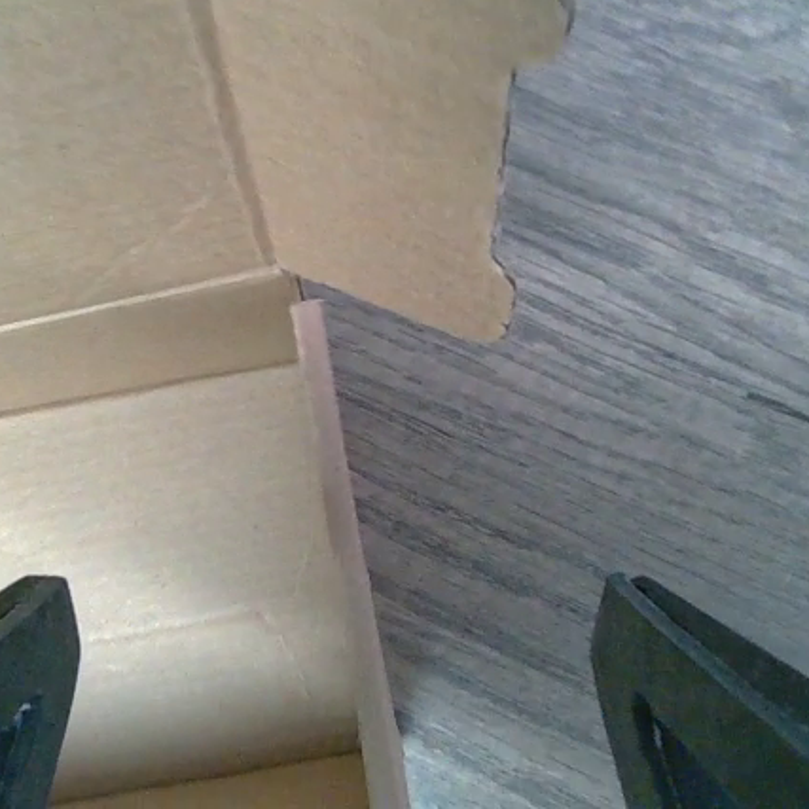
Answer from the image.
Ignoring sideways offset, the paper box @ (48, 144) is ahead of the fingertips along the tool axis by 3.2 centimetres.
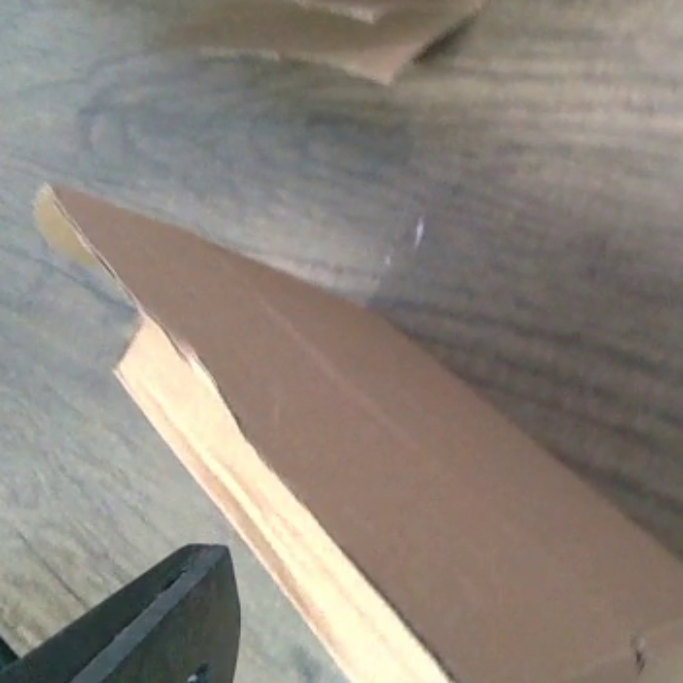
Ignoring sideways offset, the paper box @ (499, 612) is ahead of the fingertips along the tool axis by 2.2 centimetres.
